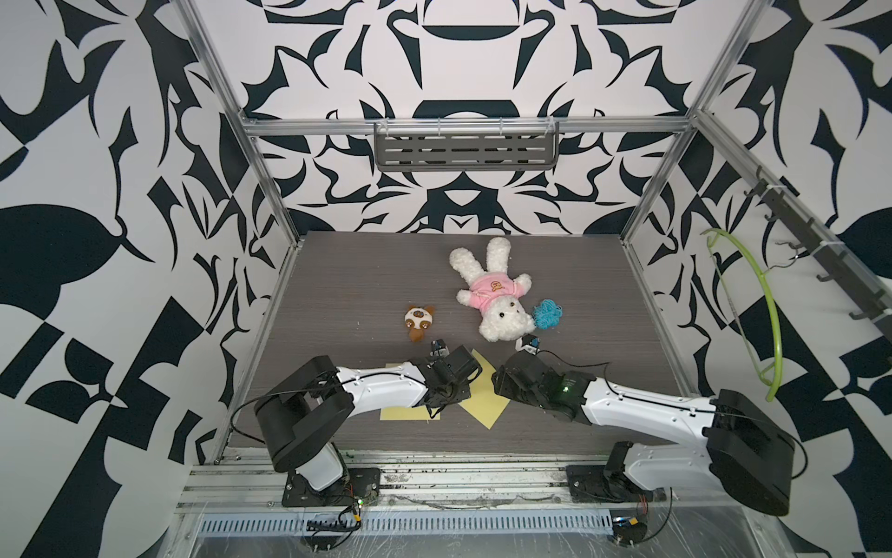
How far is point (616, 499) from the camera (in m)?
0.728
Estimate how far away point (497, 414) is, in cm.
85.2
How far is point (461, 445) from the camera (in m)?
0.809
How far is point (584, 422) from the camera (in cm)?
59.8
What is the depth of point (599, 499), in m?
0.736
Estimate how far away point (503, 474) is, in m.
0.773
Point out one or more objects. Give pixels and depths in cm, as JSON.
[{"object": "green clothes hanger", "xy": [711, 253], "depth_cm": 86.7}, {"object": "teal yarn bundle", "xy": [547, 315], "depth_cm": 99.8}, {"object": "white plush bunny pink shirt", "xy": [499, 297], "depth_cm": 95.2}, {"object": "small brown white plush toy", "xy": [417, 319], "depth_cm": 98.3}, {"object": "white slotted cable duct", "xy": [589, 519], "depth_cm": 72.1}]
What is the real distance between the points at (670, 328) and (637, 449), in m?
0.546
